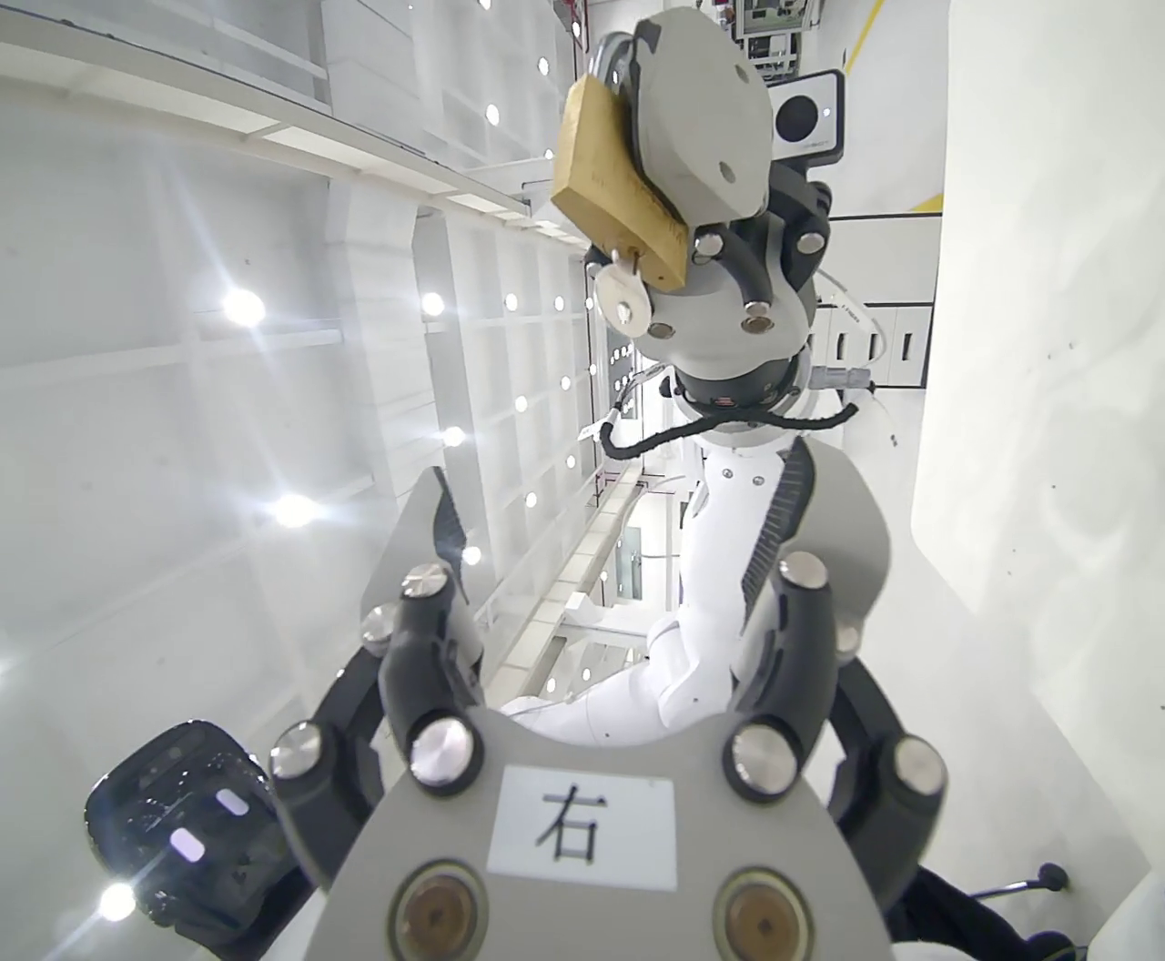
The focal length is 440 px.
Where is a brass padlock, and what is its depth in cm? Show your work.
Pixel: (612, 181)
Opposite edges: (564, 110), (657, 285)
Size in the image = √((657 − 564)² + (285 − 110)²) = 198 px
Real size ≈ 5.1 cm
Distance = focal length × real size / size in the image = 440 × 5.1 / 198 = 11.3 cm
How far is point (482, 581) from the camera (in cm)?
510.6
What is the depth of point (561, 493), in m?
6.635
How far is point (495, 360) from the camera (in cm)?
517.5
